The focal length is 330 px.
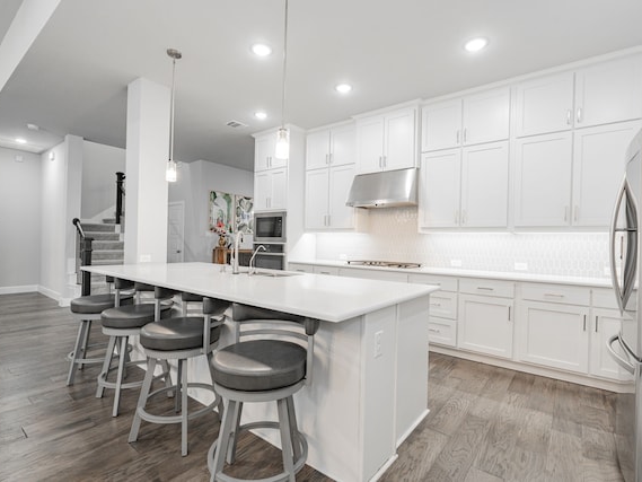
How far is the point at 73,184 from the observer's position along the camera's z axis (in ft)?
19.0

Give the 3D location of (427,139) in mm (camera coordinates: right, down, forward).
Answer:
(1245, -1190, 3892)

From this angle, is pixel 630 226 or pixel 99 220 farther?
pixel 99 220

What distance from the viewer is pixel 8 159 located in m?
6.67

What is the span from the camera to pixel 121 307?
2.50 metres

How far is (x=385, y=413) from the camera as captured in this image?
1734 mm

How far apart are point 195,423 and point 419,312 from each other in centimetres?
162

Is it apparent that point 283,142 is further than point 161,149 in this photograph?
No

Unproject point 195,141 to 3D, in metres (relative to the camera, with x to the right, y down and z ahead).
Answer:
(-2.16, -1.71, 5.78)

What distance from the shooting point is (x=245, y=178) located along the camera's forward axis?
8068 millimetres

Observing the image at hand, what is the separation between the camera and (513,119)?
3.33 meters

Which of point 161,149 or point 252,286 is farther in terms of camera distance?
point 161,149

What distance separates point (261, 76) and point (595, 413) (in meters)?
4.02

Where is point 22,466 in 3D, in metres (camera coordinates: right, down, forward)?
(-1.54, 1.16, 1.74)

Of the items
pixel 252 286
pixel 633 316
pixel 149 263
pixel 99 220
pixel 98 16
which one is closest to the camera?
pixel 633 316

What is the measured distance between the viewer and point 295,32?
2.68 metres

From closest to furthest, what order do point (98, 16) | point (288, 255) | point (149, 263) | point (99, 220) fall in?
point (98, 16) < point (149, 263) < point (288, 255) < point (99, 220)

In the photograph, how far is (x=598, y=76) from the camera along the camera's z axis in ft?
9.54

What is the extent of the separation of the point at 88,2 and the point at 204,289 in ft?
7.56

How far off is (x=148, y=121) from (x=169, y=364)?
8.39 feet

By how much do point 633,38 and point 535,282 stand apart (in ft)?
6.85

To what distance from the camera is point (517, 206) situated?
3291 mm

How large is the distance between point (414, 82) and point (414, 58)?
0.50 m
